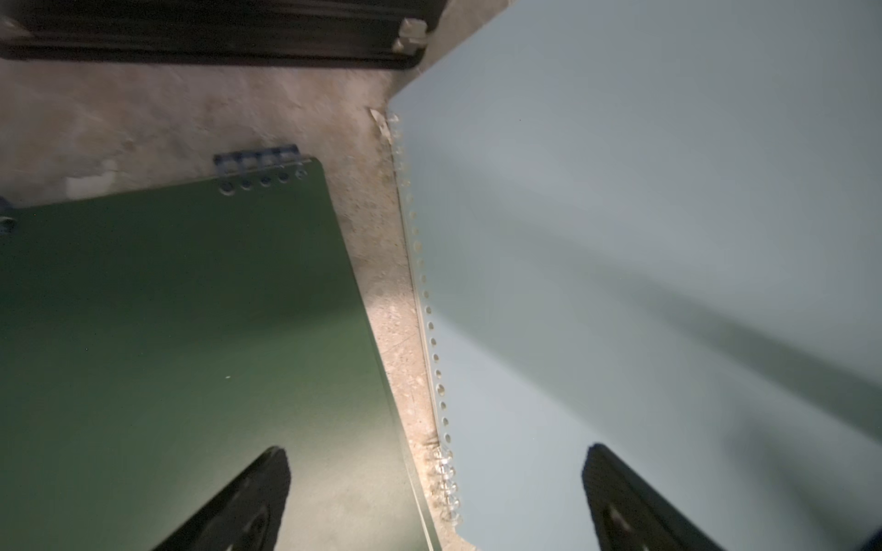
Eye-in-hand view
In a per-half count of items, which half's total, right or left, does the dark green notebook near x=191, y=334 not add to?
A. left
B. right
B. right
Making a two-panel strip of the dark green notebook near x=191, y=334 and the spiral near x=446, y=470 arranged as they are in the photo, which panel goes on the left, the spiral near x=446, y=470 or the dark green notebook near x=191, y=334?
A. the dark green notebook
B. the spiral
A. the dark green notebook
